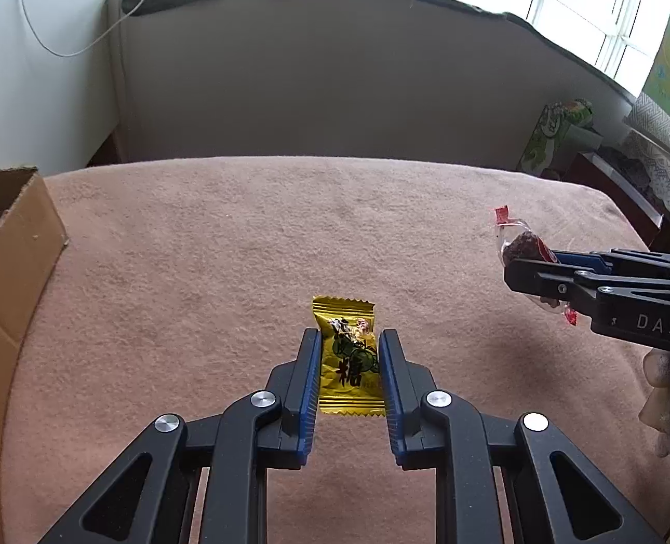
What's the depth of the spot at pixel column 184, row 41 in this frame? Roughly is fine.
46 cm
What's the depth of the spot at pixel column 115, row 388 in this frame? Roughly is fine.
13 cm
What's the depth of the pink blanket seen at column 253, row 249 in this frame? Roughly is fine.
20 cm
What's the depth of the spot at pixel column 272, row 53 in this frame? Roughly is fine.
52 cm
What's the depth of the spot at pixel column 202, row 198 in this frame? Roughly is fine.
22 cm
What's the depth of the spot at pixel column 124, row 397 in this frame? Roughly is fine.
13 cm
